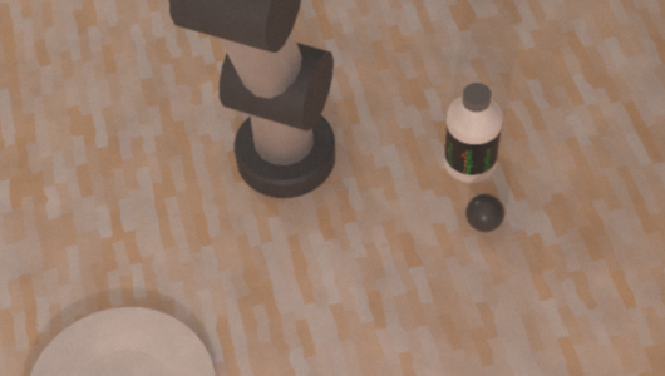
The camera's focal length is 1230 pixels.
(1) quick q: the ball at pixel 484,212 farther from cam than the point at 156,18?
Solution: no
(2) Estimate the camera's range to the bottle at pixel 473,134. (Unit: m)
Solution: about 1.35 metres
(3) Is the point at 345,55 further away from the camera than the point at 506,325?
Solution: yes
